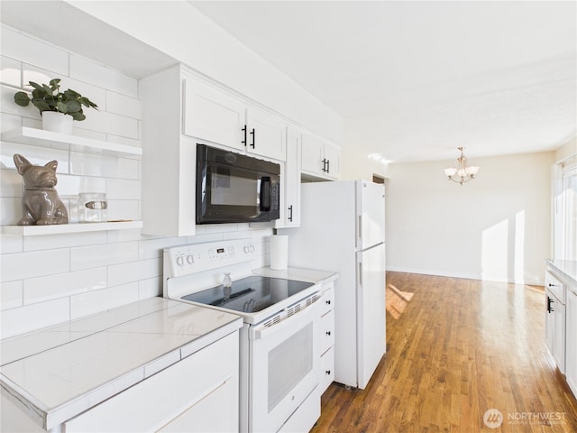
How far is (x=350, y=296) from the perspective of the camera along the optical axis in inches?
94.0

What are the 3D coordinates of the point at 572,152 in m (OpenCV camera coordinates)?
(4.08, -0.91, 4.46)

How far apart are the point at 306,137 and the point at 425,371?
223 centimetres

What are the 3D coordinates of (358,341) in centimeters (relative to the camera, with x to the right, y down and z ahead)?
(53, 95, 236)

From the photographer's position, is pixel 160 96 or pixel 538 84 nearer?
pixel 160 96

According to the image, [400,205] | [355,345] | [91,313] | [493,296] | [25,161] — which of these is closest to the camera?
[25,161]

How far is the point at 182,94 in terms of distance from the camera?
1.51m

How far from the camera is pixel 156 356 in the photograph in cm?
104

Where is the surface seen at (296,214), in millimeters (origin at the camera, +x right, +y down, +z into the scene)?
(61, -18, 2479)

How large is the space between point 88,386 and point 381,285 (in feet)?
7.83

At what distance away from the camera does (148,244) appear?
67.1 inches

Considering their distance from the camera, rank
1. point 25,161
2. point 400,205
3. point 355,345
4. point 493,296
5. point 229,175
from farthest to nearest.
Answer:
point 400,205 → point 493,296 → point 355,345 → point 229,175 → point 25,161

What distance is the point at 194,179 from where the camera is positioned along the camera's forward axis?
62.4 inches

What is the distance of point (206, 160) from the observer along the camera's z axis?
1617mm

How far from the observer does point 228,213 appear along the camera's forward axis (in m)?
1.80

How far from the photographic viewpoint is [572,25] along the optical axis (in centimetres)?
173

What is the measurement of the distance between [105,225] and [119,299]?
1.49 ft

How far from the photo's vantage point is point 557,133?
13.5 feet

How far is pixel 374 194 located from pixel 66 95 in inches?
84.3

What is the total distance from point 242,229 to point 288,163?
24.2 inches

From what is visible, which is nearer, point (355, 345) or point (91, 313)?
point (91, 313)

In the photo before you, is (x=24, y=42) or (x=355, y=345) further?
(x=355, y=345)

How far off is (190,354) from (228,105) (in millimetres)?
1301
